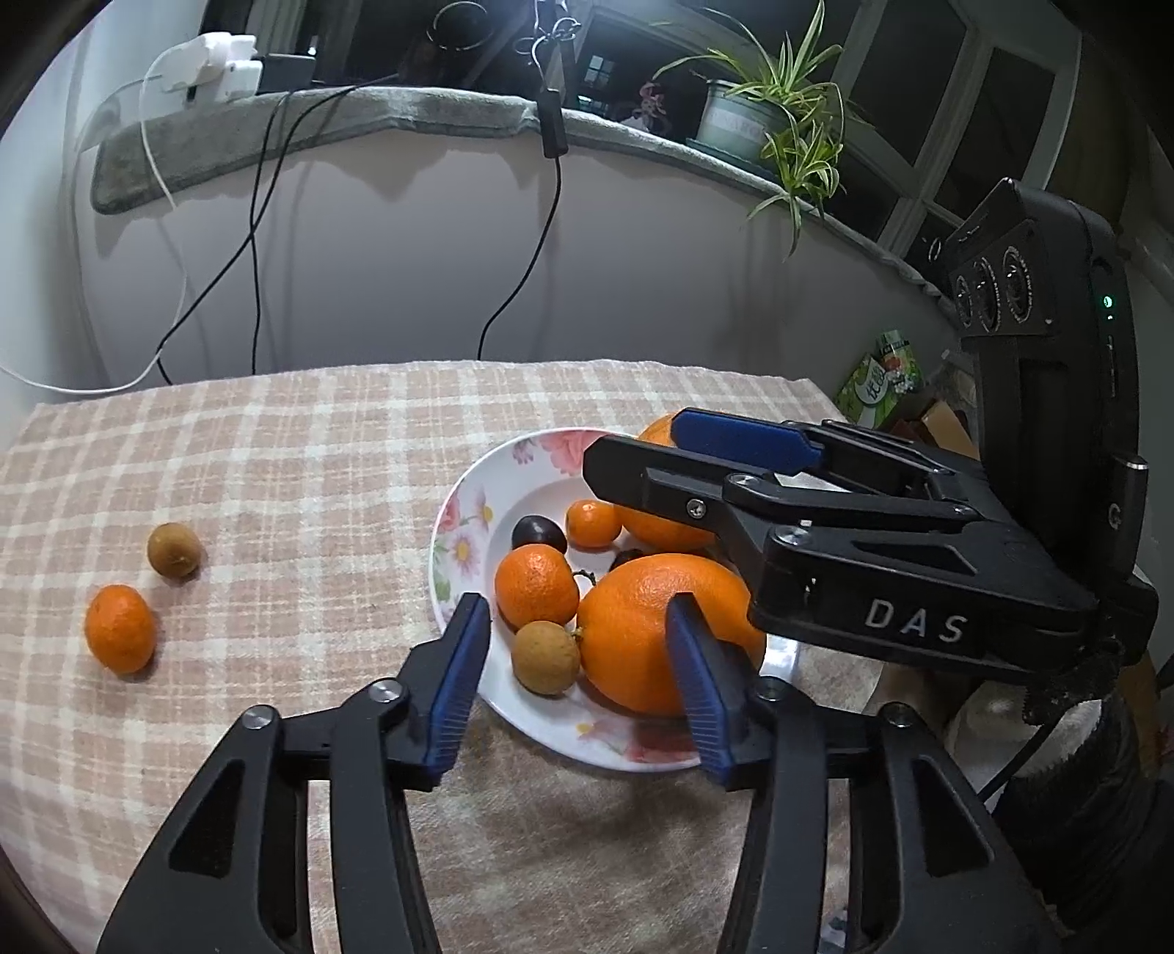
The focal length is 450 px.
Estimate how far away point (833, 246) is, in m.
0.515
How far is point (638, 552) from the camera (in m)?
0.229
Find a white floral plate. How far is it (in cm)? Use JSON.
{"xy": [536, 472], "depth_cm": 23.1}
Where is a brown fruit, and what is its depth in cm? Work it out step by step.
Pixel: (544, 654)
Endpoints: (511, 658), (579, 658)
Span in pixels = 579 − 511 = 68 px
Physical span ≈ 2.4 cm
Distance = focal length × physical span ÷ span in pixels = 450 × 2.4 ÷ 68 = 15.9 cm
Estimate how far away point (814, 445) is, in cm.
14.7
